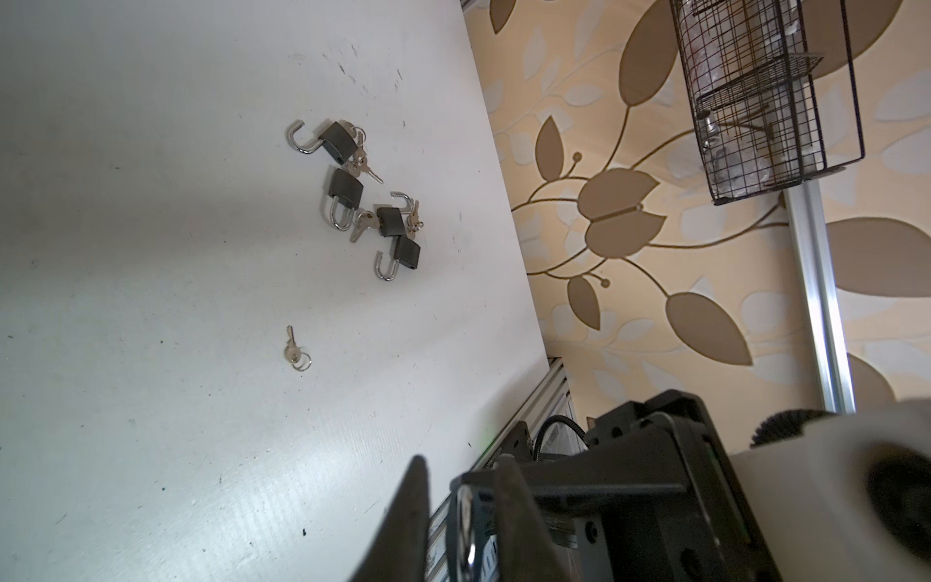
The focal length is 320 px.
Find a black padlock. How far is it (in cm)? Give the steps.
Location: (344, 185)
Edge pixels: (338, 229), (348, 173)
Span in pixels = √((348 - 338)² + (229 - 173)²) = 57 px
True span ≈ 5.6 cm
Depth = focal length × true span / span in pixels = 320 × 5.6 / 57 = 31.4 cm
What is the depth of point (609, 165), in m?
0.588
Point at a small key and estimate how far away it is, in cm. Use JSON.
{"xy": [366, 221], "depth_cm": 35.8}
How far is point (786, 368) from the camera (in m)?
0.508
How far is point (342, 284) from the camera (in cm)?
32.8
